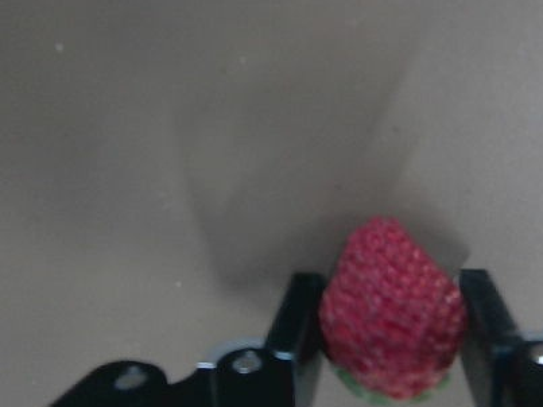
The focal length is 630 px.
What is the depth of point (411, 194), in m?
0.141
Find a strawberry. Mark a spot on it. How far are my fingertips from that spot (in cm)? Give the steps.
Where the fingertips would meet: pixel (390, 309), depth ≈ 15.9 cm
Strawberry: pixel (392, 313), depth ≈ 12.8 cm
Forward = object depth - fingertip depth = 12.8 - 15.9 = -3.1 cm
Right of the fingertips ≈ -0.2 cm
Down from the fingertips ≈ -0.7 cm
Total distance = √(forward² + right² + down²) = √((-3.1)² + (-0.2)² + (-0.7)²) = 3.2 cm
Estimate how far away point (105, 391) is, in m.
0.104
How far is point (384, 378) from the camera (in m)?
0.128
